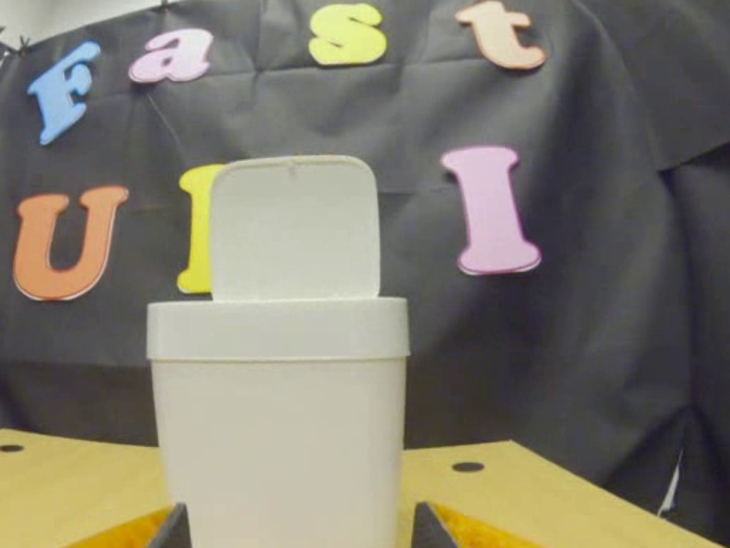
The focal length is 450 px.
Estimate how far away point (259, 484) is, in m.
0.325
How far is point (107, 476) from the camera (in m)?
0.665
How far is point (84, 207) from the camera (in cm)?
96.0
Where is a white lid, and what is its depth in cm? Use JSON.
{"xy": [295, 204], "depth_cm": 51.2}
